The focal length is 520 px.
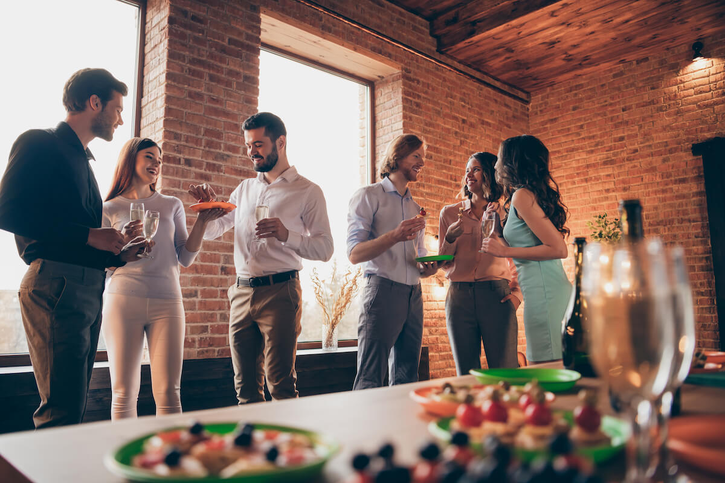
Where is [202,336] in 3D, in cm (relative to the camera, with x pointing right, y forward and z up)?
(-103, 331, -61)

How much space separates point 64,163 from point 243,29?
229cm

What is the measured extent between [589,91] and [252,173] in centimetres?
422

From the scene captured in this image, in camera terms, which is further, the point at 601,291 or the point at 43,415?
the point at 43,415

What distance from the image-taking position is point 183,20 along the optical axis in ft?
11.2

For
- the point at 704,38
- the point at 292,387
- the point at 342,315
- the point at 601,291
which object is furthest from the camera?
the point at 704,38

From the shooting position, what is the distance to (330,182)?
4.63 meters

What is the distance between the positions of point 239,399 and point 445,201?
3385 millimetres

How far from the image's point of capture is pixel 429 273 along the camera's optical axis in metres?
2.62

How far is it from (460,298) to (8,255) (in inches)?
100

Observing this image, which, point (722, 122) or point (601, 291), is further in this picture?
point (722, 122)

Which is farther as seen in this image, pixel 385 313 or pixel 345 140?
pixel 345 140

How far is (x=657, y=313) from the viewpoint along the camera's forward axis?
406mm

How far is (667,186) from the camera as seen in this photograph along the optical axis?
206 inches

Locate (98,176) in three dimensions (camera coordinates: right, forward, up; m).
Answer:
(-1.66, 3.27, 0.41)

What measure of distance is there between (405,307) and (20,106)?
257 cm

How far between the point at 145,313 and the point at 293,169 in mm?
950

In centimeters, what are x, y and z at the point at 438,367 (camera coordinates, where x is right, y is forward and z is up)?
(72, 487, -118)

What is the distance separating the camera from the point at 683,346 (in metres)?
0.45

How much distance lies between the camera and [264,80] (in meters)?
4.24

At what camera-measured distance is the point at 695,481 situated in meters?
0.46

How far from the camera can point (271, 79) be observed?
4301 mm

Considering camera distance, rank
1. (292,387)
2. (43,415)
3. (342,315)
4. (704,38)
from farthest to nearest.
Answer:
1. (704,38)
2. (342,315)
3. (292,387)
4. (43,415)
